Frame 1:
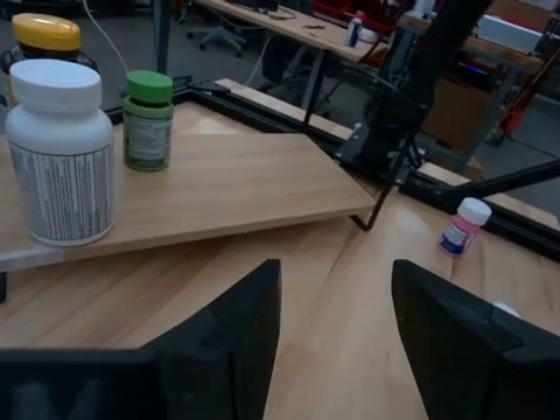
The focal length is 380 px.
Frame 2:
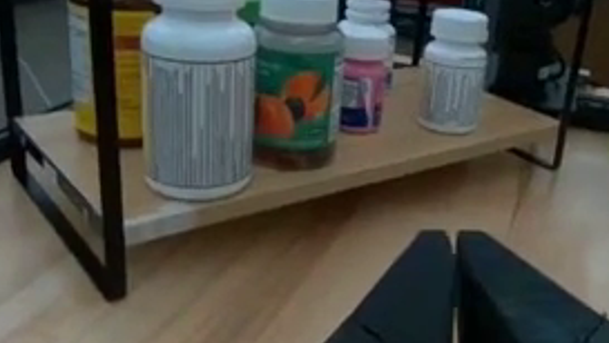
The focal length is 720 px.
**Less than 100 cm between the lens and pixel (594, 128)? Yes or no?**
Yes.

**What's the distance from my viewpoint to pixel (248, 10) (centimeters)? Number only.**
46.5

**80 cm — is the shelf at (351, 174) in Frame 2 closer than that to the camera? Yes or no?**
Yes.

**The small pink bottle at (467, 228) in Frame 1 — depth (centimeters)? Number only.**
48.0

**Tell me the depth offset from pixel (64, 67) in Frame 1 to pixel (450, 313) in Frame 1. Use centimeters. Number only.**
-19.8

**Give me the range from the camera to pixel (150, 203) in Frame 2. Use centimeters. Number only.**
42.5

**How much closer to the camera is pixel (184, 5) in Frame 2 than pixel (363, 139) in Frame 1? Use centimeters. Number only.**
29.5

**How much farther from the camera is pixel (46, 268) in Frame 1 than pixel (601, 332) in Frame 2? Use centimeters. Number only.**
27.4

